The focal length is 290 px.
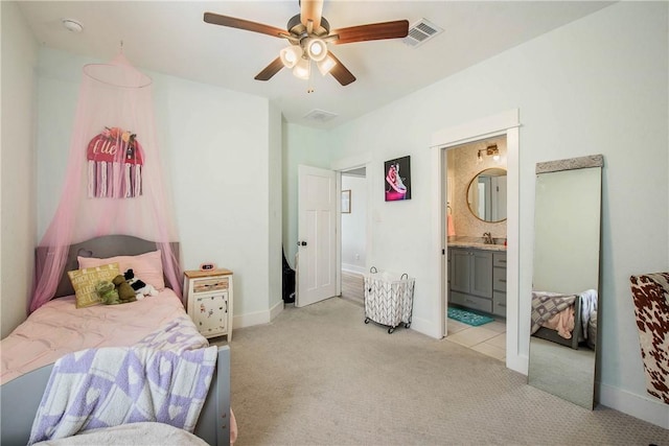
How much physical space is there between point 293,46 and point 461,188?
11.6 ft

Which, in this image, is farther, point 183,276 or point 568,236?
point 183,276

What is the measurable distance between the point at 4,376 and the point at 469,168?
5.06 m

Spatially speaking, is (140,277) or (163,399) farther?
(140,277)

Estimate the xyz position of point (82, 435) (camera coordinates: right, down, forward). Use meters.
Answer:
(-0.82, 0.69, 0.94)

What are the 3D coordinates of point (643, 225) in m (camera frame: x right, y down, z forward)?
(2.00, 0.01, 1.89)

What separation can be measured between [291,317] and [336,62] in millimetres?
2951

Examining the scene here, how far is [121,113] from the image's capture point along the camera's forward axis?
8.16ft

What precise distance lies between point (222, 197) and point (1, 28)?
1.95 m

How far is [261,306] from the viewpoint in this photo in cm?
354

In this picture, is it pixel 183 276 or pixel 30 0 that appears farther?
pixel 183 276

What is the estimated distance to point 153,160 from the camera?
2.57m

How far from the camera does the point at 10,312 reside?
76.2 inches

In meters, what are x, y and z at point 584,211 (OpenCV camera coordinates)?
(1.81, -0.08, 2.10)

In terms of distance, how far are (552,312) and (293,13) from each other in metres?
2.97

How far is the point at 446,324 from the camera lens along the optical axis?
326cm

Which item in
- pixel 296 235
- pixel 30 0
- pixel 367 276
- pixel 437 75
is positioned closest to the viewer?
pixel 30 0

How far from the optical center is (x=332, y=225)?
4.67 metres

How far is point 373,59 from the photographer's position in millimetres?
2670

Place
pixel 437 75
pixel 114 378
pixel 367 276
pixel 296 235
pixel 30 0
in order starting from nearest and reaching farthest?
pixel 114 378, pixel 30 0, pixel 437 75, pixel 367 276, pixel 296 235

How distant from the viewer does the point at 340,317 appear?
3777 mm

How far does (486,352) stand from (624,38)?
8.77 ft

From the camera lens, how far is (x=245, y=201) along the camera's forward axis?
3.47 metres
